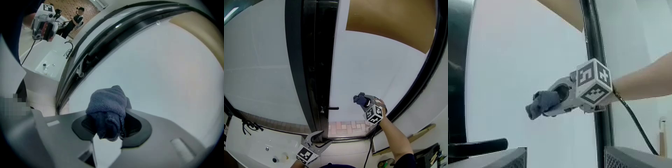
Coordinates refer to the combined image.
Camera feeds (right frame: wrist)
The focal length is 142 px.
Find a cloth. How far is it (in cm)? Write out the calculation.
Location: (543, 101)
Edge pixels: (526, 112), (558, 91)
Span in the image = √((558 − 526)² + (112 − 91)²) = 38 px
True span ≈ 10.4 cm
Depth = focal length × true span / span in the image = 142 × 10.4 / 38 = 38.9 cm
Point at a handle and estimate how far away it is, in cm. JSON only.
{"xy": [472, 148], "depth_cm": 20.9}
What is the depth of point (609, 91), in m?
0.315
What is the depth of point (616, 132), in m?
0.832
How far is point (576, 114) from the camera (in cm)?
62.7
